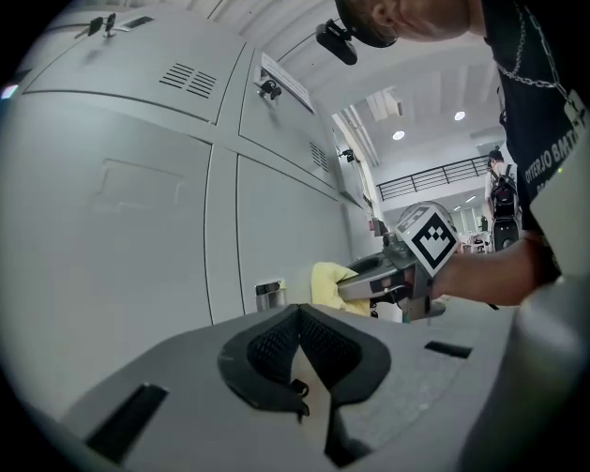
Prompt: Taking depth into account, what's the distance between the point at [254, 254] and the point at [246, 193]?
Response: 7cm

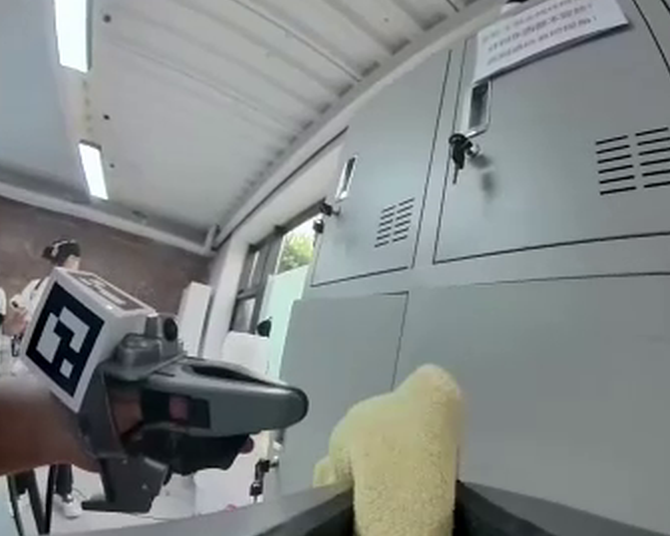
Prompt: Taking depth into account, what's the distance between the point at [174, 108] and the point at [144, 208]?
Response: 262cm

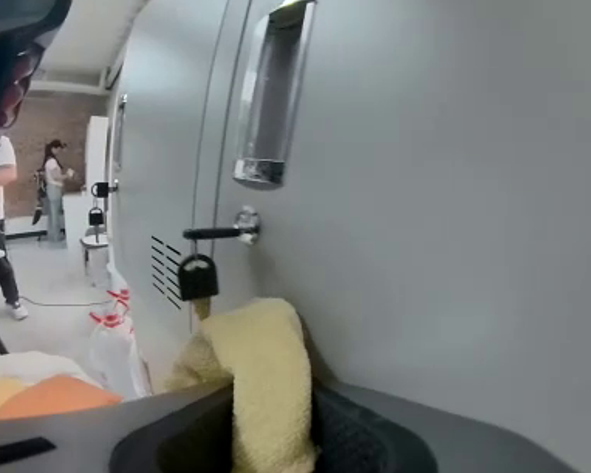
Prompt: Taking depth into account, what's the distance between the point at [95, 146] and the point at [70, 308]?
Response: 256cm

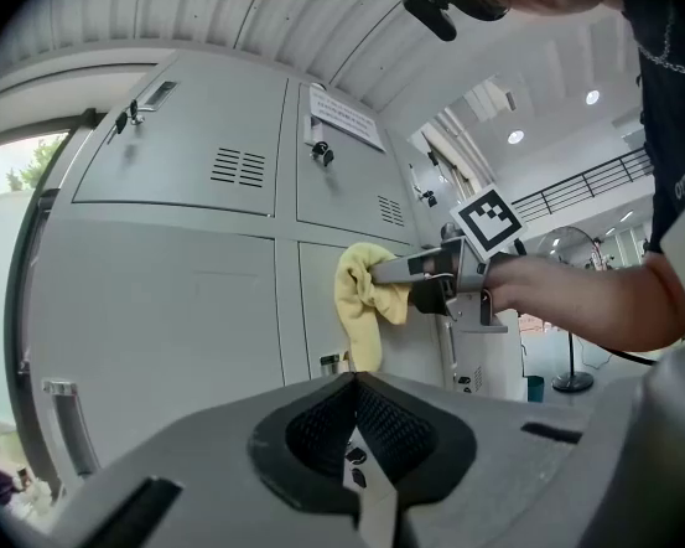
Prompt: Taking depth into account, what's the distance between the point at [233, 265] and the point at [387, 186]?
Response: 36cm

